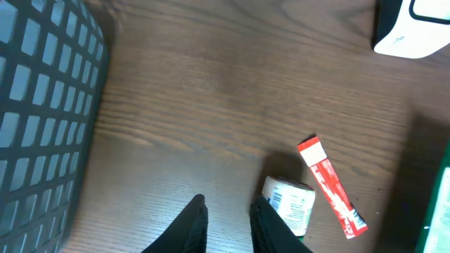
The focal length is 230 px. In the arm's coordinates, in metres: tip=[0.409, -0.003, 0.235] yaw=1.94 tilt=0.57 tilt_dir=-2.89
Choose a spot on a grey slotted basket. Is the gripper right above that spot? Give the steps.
Grey slotted basket: pixel (53, 53)
Going straight down, the gripper lands at: (214, 167)
Error right in the image ≈ -0.147 m
Error up in the image ≈ 0.110 m
Image right, in the arm's axes = (cos(yaw), sin(yaw)) = (cos(1.94), sin(1.94)) = (-0.361, 0.933)
Image up, in the arm's axes = (-sin(yaw), cos(yaw)) = (-0.933, -0.361)
Move = error right × image right + error up × image up = -0.147 × (-0.361, 0.933) + 0.110 × (-0.933, -0.361) = (-0.050, -0.177) m
Goal = tip + move = (0.409, -0.003) + (-0.050, -0.177) = (0.359, -0.180) m
Distance to move = √((-0.050)² + (-0.177)²) = 0.184 m
Lined up (within 0.02 m)? 0.184 ≥ 0.02, so no
